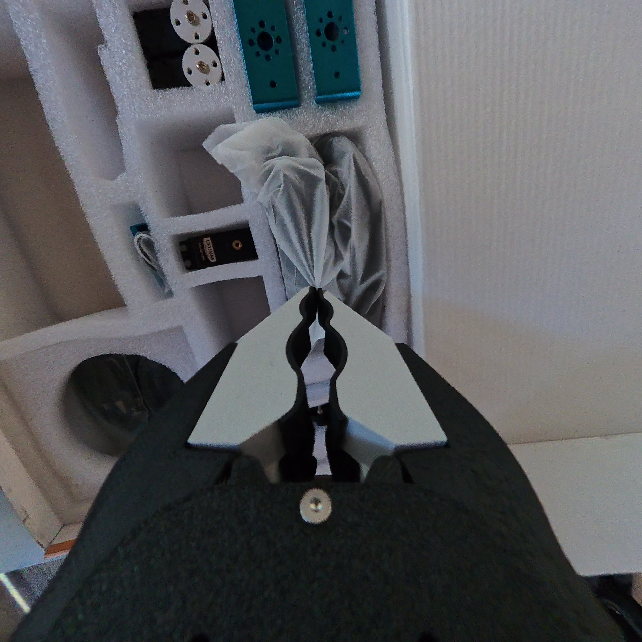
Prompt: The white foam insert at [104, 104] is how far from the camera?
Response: Somewhere near 15.3 centimeters.

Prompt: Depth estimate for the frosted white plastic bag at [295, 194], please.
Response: Roughly 14.2 centimeters.

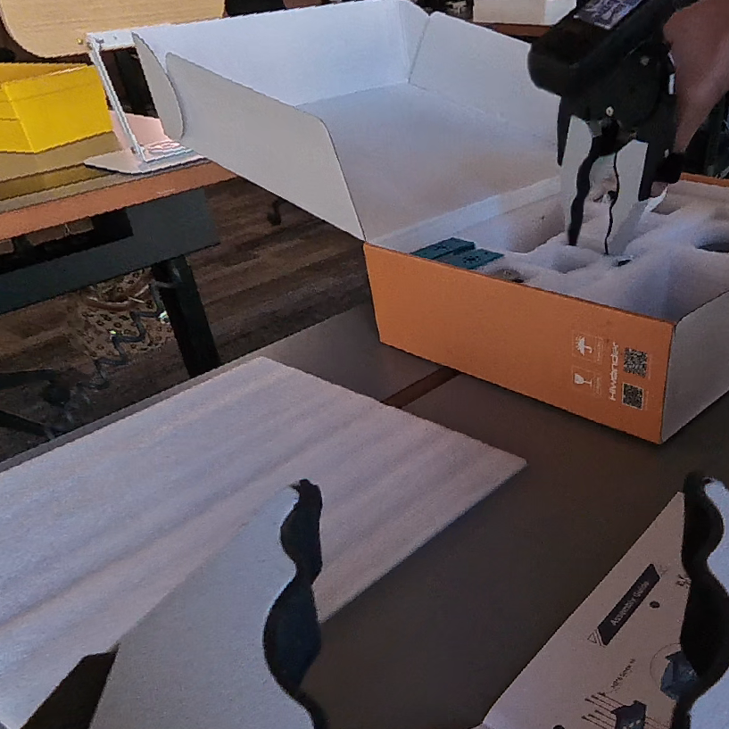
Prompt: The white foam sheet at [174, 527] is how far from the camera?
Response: Somewhere near 45.8 centimeters.

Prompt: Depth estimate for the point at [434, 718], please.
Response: Roughly 29.9 centimeters.

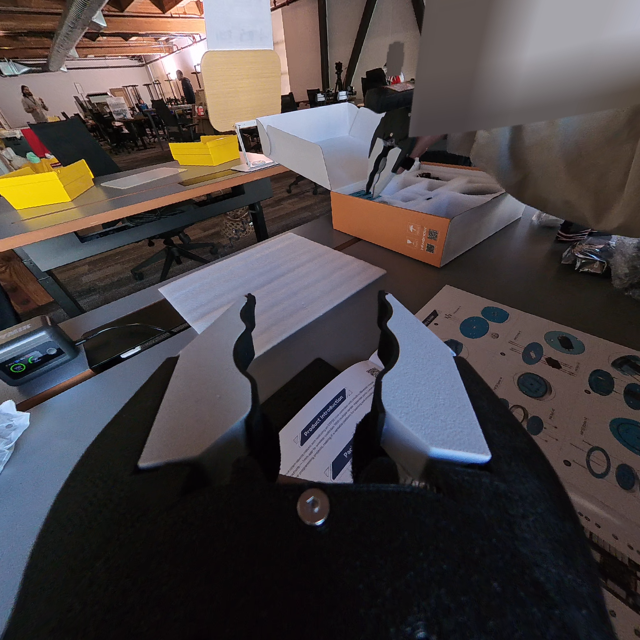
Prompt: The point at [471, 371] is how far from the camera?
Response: Somewhere near 8.5 centimeters.

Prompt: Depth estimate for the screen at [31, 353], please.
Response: Roughly 33.8 centimeters.

